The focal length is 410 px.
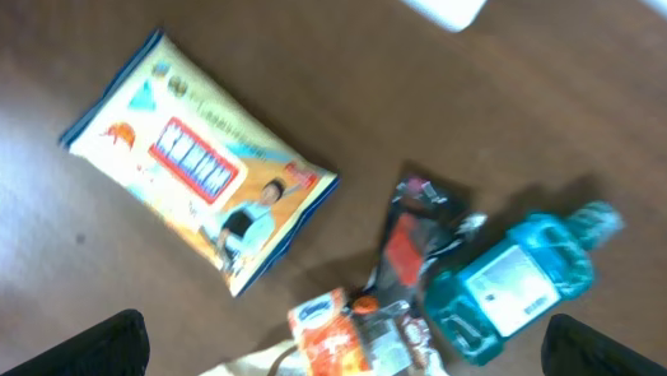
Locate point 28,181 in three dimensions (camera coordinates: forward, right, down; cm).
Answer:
(41.7, -30.4, -0.6)

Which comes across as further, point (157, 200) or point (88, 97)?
point (88, 97)

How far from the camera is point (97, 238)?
1.342 ft

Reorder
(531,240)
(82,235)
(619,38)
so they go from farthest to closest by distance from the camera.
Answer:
1. (82,235)
2. (619,38)
3. (531,240)

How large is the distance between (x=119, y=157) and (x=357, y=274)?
0.800 ft

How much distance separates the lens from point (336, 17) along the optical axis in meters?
0.397

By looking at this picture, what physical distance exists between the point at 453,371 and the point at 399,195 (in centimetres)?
16.8

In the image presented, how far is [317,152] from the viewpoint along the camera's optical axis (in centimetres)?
39.4

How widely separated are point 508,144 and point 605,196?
0.100 metres

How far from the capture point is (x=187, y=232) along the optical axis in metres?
0.375

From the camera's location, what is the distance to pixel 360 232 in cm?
38.8

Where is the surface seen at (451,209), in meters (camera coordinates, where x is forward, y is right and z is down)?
(0.374, 0.108, 0.020)

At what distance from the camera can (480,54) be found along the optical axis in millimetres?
384

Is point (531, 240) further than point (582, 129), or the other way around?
point (582, 129)

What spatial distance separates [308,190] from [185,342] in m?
0.191

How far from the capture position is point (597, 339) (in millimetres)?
77

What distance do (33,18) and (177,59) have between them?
170mm

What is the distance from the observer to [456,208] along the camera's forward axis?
1.234 ft

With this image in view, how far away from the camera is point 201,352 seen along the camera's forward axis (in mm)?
396

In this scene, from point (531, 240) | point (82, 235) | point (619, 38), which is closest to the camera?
point (531, 240)

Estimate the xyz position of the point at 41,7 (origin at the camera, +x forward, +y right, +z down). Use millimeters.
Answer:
(423, -298, -185)

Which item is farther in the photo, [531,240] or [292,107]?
[292,107]

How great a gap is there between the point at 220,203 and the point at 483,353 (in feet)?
0.837
